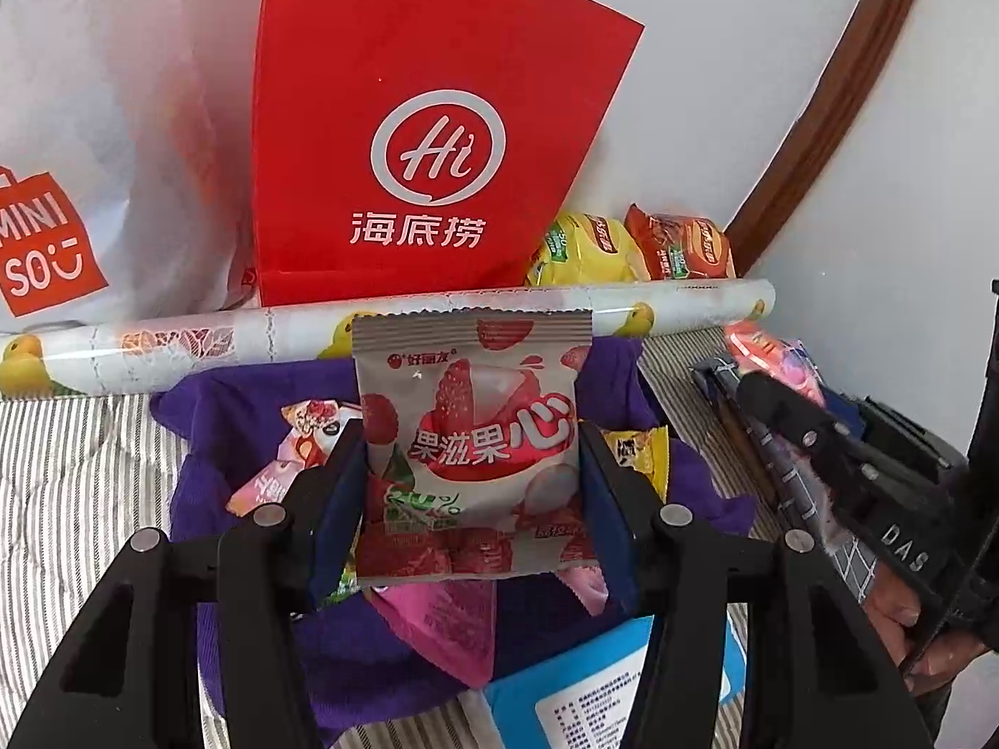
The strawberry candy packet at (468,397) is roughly 5.2 centimetres across.
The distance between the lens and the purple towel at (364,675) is 16.7 centimetres.
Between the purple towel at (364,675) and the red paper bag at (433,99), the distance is 31.5 centimetres.
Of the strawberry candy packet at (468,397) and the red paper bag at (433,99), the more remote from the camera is the red paper bag.
